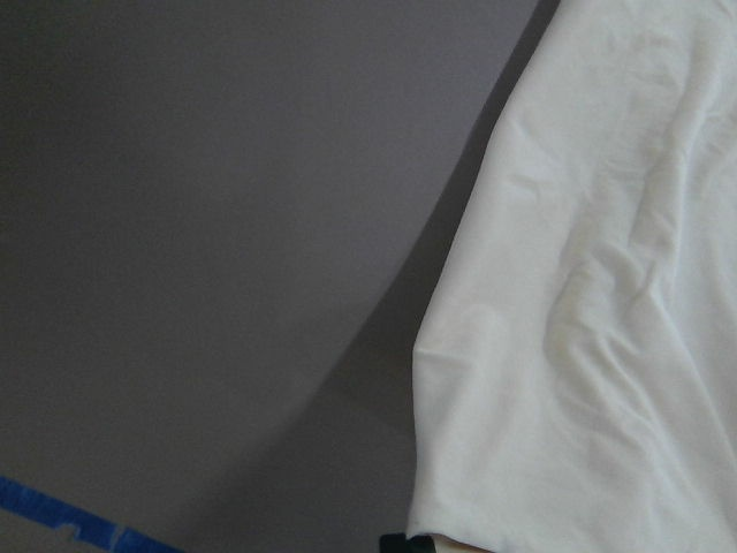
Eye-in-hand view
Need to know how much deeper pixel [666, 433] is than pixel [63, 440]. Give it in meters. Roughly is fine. approximately 0.08 m
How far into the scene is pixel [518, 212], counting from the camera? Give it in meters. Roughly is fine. approximately 0.25 m
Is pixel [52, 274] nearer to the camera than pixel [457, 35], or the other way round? pixel [52, 274]
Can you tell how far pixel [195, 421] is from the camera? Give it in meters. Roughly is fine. approximately 0.21 m
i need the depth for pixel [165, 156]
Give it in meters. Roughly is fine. approximately 0.20 m
